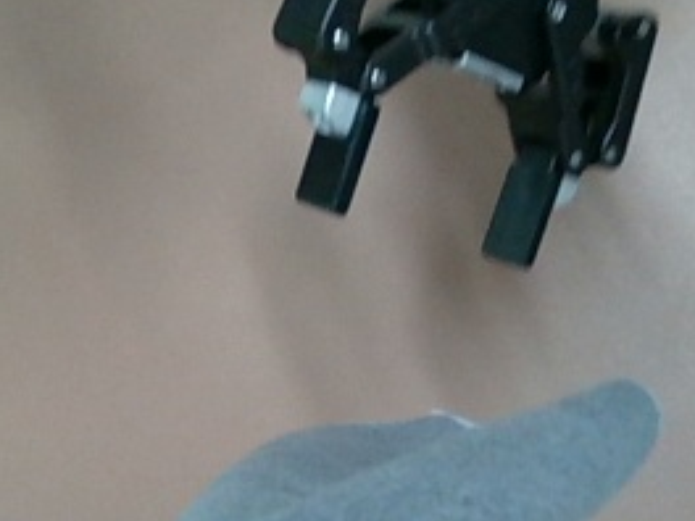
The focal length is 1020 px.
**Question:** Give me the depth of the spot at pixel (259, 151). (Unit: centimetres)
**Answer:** 61.7 cm

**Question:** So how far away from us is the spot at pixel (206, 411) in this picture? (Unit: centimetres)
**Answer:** 59.7 cm

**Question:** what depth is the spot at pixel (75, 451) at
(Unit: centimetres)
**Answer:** 60.5 cm

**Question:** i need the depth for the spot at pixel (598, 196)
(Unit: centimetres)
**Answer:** 58.4 cm

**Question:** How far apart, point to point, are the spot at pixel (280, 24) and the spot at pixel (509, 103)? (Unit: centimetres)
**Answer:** 10.7 cm

